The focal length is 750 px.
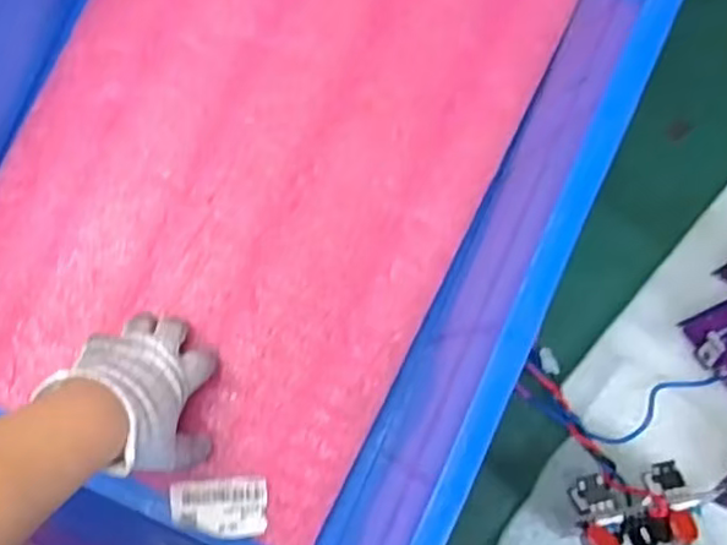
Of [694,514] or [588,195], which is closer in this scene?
[588,195]

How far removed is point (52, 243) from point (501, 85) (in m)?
0.385

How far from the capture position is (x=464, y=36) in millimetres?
644

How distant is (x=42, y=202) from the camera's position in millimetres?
577

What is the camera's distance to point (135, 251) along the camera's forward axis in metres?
0.586

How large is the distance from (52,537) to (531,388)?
0.382 metres

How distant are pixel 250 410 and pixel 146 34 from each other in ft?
1.050

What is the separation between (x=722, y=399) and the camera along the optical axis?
2.066 feet

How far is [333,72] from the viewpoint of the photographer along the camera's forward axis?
2.051ft

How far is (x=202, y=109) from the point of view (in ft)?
1.991

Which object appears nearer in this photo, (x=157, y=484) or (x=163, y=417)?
(x=163, y=417)

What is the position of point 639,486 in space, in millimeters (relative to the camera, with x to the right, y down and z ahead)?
(199, 162, 597)

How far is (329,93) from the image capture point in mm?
623

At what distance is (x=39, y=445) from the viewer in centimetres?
35.4

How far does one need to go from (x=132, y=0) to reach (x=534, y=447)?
48.5 centimetres

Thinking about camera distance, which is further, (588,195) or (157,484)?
(157,484)

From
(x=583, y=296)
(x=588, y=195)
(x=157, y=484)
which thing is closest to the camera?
(x=588, y=195)

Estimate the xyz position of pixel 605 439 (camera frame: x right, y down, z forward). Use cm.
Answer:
(17.7, 12.9, 60.7)

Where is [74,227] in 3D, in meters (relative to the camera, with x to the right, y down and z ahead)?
(-0.237, -0.037, 0.580)

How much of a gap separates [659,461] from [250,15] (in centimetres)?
46.9

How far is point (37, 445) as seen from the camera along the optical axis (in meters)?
0.353

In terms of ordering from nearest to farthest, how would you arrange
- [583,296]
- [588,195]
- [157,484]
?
[588,195], [157,484], [583,296]

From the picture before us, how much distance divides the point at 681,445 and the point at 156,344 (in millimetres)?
396
